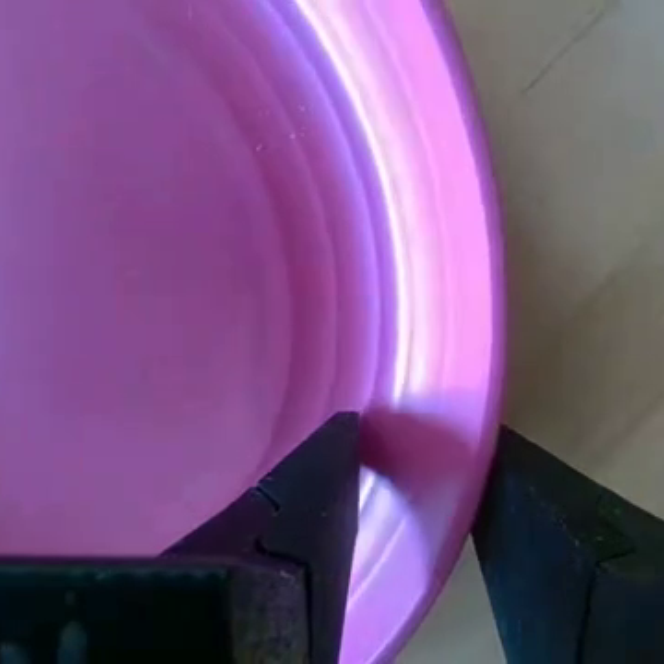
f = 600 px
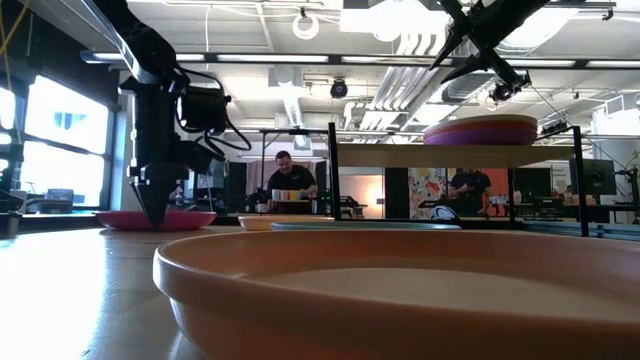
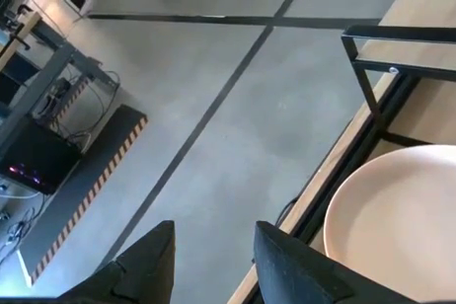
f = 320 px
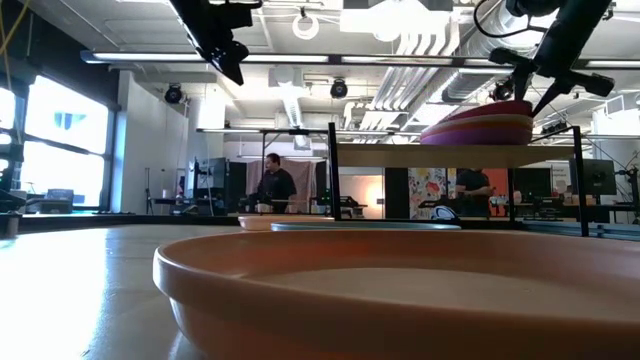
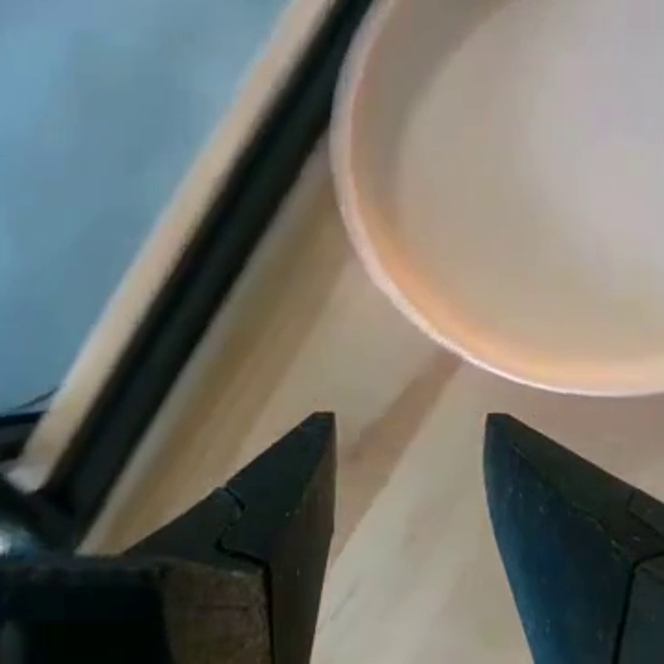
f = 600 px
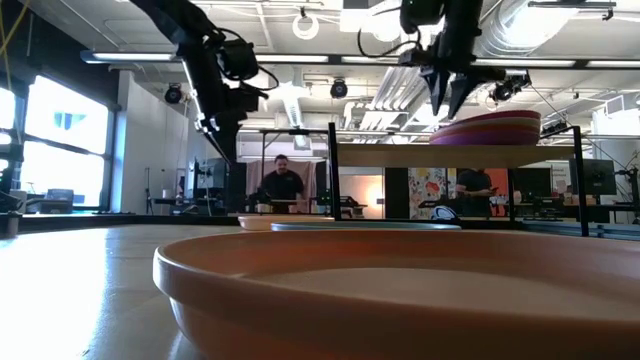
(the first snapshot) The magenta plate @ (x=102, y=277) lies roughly 66 mm from the fingertips.
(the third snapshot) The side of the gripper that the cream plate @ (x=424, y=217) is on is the right.
